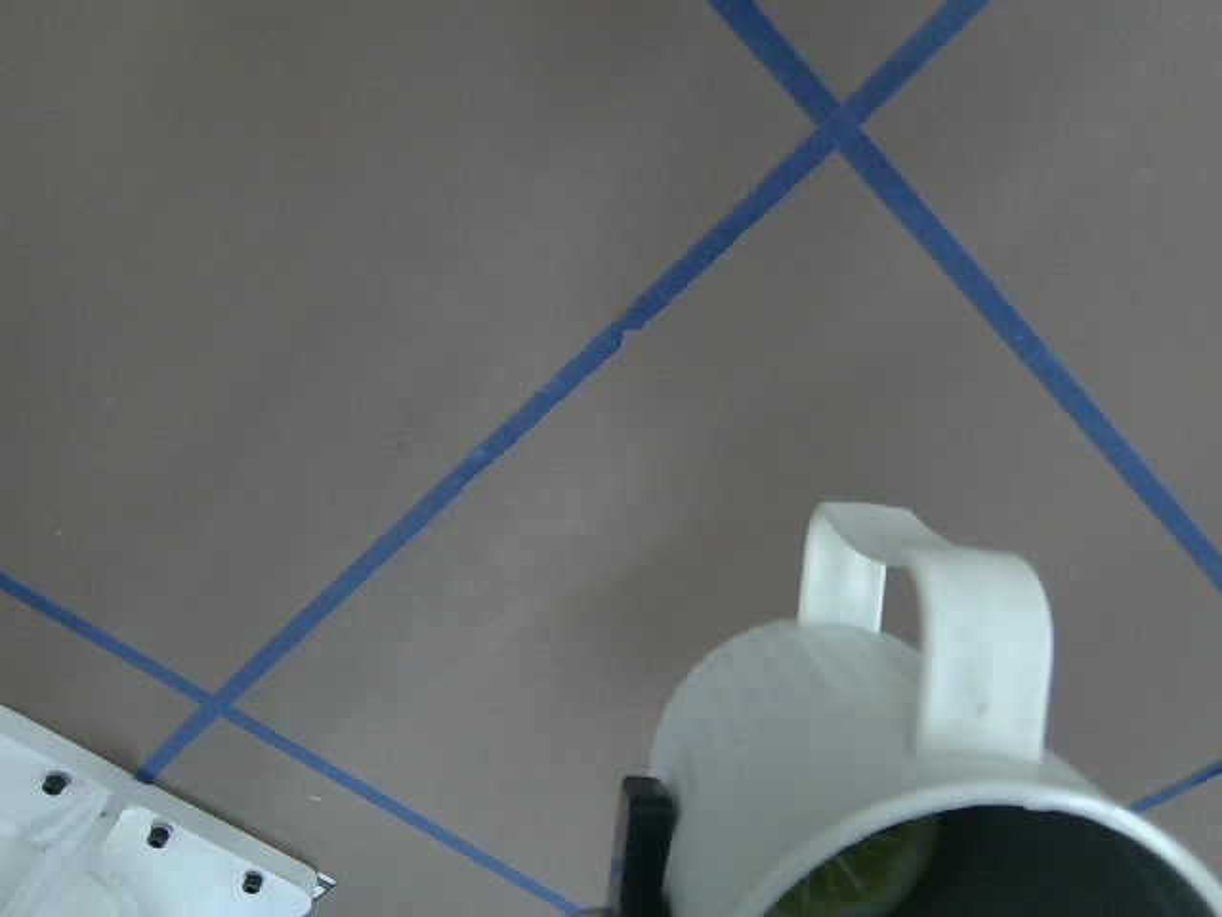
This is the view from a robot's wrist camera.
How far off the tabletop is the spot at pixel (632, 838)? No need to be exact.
~9 inches

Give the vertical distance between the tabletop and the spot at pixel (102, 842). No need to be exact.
~1 inch

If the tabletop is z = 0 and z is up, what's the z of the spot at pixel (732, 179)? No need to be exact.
~0 inches

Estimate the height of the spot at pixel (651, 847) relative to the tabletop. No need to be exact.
~9 inches

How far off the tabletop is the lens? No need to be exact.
~12 inches

